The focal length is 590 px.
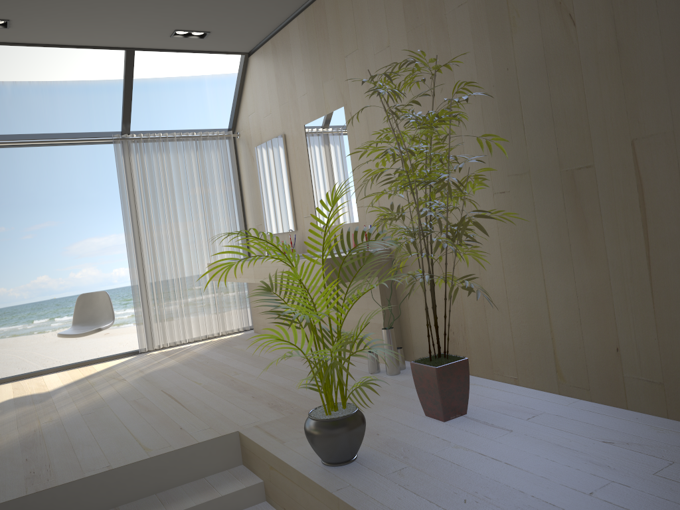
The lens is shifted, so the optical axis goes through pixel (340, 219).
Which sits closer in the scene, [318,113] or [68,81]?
[318,113]

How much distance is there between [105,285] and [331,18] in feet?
41.2

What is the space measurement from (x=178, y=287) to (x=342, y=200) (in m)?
2.17

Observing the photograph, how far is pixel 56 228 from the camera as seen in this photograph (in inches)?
575

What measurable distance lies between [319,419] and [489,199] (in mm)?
1516

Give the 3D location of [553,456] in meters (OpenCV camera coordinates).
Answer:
(0.81, 0.89, 2.22)

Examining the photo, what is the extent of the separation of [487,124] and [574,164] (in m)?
0.59

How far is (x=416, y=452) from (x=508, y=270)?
1.14 metres

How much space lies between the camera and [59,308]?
14.5 metres

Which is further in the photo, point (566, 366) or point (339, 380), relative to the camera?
point (566, 366)

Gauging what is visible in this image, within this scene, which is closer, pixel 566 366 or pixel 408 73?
pixel 566 366

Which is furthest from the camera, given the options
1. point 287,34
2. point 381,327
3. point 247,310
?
point 247,310

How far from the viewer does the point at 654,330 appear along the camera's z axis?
2451mm

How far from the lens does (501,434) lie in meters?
2.50

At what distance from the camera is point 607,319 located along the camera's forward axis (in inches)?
104

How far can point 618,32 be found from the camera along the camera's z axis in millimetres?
2449

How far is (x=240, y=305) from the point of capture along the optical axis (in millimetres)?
6030

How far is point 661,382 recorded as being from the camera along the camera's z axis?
2.45 m

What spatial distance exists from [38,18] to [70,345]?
12.1 m

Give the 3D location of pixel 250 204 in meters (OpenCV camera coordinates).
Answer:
(-0.94, -0.16, 6.11)

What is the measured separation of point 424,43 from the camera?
11.5ft

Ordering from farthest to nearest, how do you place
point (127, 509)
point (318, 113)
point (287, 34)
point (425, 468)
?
1. point (287, 34)
2. point (318, 113)
3. point (127, 509)
4. point (425, 468)

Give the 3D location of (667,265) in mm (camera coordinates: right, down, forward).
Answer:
(1323, 184, 2373)
